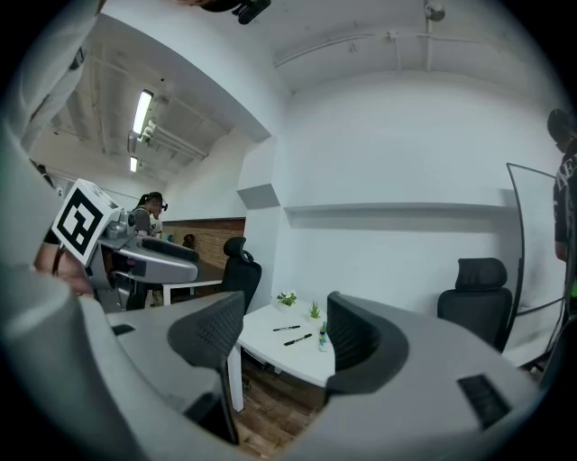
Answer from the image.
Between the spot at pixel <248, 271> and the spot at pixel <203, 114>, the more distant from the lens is the spot at pixel <203, 114>.
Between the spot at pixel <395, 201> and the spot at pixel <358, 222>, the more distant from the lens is the spot at pixel <358, 222>.
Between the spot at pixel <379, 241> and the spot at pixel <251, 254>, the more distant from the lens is the spot at pixel <251, 254>.
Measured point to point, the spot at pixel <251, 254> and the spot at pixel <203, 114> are 97.7 in apart.
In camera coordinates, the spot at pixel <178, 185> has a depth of 127.7 in.
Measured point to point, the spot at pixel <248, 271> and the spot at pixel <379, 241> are 37.7 in apart.
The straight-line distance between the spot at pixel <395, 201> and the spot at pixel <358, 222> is 12.0 in.
